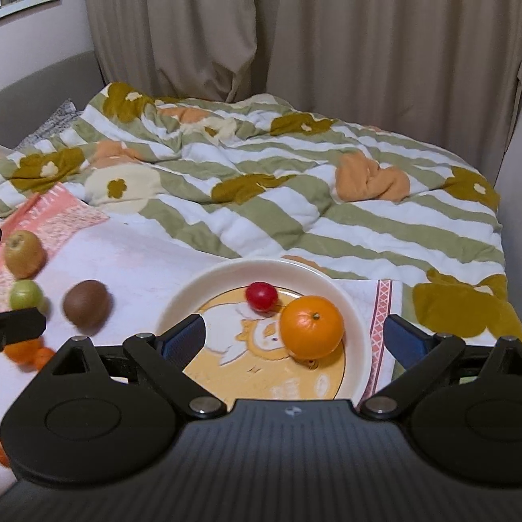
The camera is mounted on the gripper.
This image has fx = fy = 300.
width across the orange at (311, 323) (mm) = 56
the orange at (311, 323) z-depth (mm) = 246
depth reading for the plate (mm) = 264
